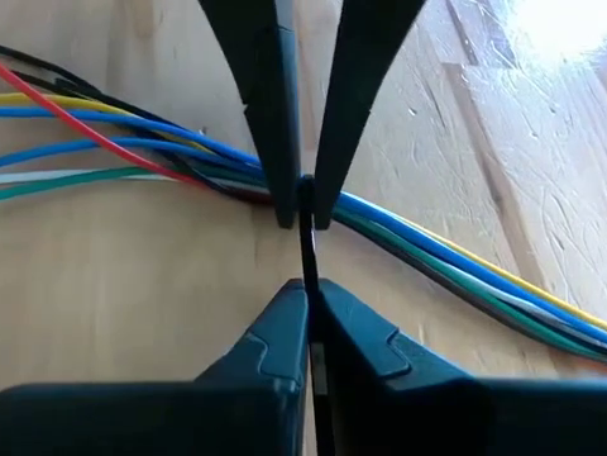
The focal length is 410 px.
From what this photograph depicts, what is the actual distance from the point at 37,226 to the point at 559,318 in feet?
0.522

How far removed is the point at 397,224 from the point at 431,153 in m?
0.042

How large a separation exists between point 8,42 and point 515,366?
19.2 centimetres

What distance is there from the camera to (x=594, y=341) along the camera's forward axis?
0.137m

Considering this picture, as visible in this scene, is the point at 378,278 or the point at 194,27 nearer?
the point at 378,278

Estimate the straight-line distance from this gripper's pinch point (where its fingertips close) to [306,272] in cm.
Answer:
0.9

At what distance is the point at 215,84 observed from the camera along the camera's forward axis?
0.466ft

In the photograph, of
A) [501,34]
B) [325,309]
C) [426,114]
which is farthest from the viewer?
[501,34]

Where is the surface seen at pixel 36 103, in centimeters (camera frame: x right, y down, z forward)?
(-8.1, -3.8, 11.8)

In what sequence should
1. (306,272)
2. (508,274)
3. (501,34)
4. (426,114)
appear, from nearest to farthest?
(306,272)
(508,274)
(426,114)
(501,34)

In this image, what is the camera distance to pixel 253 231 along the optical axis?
12.3cm

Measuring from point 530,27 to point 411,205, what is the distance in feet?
0.448

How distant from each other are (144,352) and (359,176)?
0.088m

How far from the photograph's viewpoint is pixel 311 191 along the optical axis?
11.9cm

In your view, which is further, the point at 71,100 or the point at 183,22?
the point at 183,22

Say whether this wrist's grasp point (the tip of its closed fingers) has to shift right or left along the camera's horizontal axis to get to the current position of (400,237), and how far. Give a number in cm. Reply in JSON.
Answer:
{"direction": "right", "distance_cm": 2.7}

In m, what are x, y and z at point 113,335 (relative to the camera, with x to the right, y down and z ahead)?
(-0.048, 0.027, 0.100)

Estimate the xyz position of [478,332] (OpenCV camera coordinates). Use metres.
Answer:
(0.054, 0.033, 0.131)

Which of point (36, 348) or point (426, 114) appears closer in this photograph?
point (36, 348)

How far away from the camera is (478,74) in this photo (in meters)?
0.184

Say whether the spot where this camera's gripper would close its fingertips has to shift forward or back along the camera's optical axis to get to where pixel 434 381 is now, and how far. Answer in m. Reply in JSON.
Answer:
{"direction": "back", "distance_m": 0.051}

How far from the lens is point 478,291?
0.131 m

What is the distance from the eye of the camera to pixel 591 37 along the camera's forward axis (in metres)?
0.221

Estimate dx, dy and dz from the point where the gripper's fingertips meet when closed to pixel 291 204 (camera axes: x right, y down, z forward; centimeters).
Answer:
(-0.6, -2.6, 0.6)

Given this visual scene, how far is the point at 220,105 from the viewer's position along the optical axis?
13.9 centimetres

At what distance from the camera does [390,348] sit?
6.8cm

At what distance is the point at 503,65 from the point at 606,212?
0.252 feet
